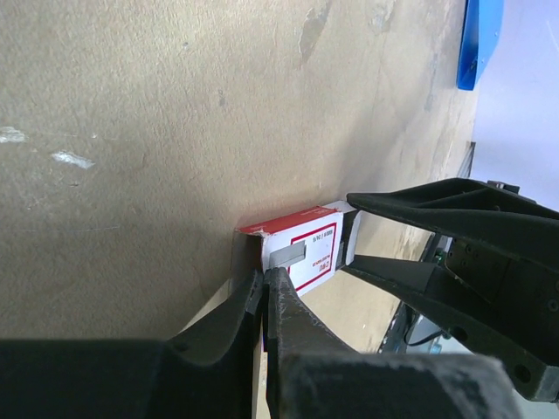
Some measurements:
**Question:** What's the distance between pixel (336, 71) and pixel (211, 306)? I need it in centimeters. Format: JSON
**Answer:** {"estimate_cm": 12.9}

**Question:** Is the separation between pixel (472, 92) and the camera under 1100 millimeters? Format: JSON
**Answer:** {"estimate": true}

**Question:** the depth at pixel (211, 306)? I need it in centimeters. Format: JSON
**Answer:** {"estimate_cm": 14.8}

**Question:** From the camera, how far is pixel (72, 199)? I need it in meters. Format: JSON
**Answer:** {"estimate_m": 0.091}

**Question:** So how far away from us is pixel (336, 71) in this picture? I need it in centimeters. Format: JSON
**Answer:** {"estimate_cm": 19.0}

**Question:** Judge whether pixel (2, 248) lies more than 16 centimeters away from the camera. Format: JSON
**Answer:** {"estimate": false}

